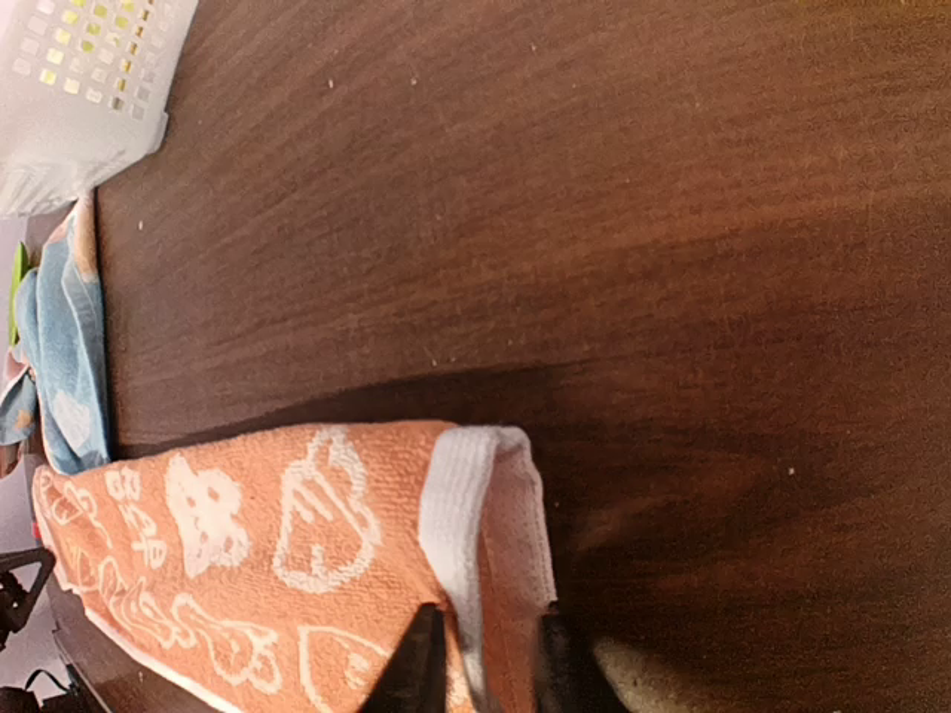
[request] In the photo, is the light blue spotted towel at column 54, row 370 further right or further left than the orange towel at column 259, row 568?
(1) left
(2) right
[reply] 1
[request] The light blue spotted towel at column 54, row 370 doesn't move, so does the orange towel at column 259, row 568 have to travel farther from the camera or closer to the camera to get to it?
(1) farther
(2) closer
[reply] 1
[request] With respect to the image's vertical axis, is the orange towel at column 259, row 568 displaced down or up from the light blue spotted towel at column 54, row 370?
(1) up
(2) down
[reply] 2
